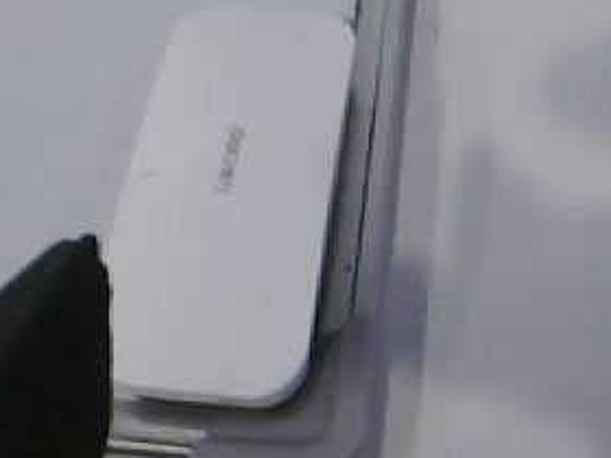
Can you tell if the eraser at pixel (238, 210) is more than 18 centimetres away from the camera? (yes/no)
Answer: yes
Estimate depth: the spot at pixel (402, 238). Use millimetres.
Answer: 344 millimetres
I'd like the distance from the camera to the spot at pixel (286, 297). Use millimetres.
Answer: 296 millimetres
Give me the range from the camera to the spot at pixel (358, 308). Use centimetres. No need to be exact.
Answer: 32 centimetres
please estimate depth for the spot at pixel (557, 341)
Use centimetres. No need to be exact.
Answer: 33 centimetres
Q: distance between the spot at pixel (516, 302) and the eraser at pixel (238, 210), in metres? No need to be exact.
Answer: 0.09 metres
